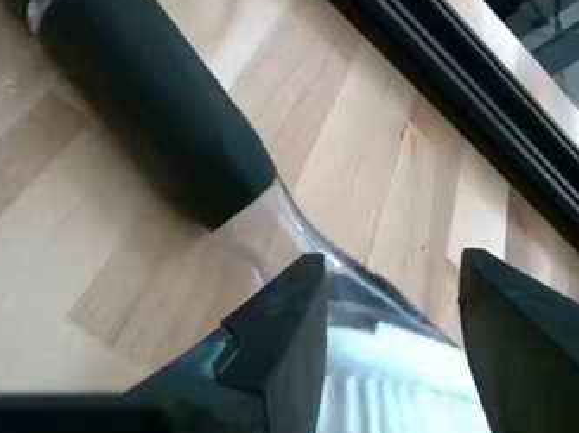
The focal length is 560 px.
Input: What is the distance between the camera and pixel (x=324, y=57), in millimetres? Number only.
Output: 271
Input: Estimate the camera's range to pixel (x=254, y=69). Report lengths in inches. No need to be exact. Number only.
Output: 9
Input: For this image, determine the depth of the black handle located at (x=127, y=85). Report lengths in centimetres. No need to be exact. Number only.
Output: 17
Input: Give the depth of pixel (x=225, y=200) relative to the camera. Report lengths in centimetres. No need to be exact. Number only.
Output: 18
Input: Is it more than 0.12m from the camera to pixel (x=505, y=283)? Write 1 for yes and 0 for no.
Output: 0
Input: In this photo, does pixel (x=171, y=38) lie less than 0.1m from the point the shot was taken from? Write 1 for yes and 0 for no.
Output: 0
